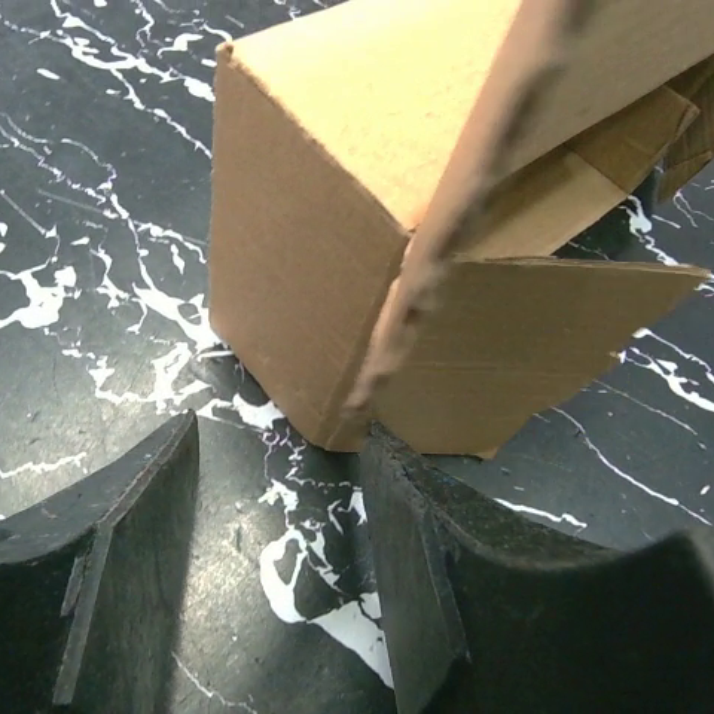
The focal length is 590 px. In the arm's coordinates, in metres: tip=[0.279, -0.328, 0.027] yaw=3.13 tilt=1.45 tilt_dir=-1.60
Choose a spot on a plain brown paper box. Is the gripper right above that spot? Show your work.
Plain brown paper box: pixel (342, 103)
Where the gripper would land: (270, 457)
Gap right in the picture ≈ 0.002 m
Gap up in the picture ≈ 0.025 m
Picture right, in the arm's axes = (cos(yaw), sin(yaw)) = (cos(3.13), sin(3.13)) = (-1.000, 0.012)
Picture up, in the arm's axes = (-sin(yaw), cos(yaw)) = (-0.012, -1.000)
Move = gap right × picture right + gap up × picture up = 0.002 × (-1.000, 0.012) + 0.025 × (-0.012, -1.000) = (-0.002, -0.025) m
Goal = tip + move = (0.279, -0.328) + (-0.002, -0.025) = (0.277, -0.353) m
Distance to move = √((-0.002)² + (-0.025)²) = 0.025 m
Lined up (within 0.02 m)? 0.025 ≥ 0.02, so no
